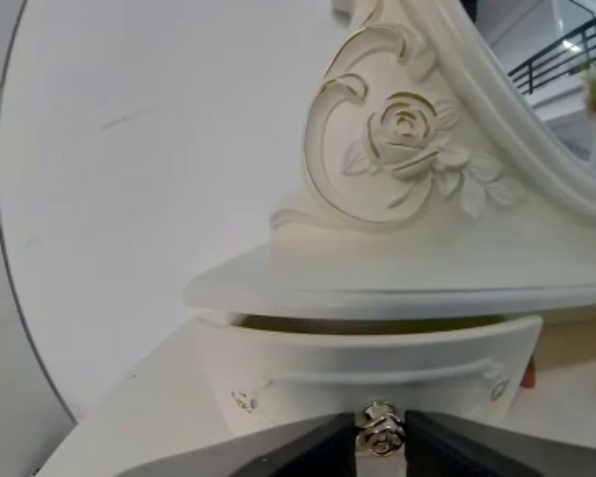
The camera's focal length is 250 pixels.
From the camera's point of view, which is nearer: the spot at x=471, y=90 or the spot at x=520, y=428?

The spot at x=520, y=428

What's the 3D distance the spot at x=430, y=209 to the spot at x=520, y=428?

18.9 cm

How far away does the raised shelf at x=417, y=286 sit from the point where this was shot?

9.0 cm

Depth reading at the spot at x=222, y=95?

24.5 cm

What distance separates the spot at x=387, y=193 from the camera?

20.5 cm

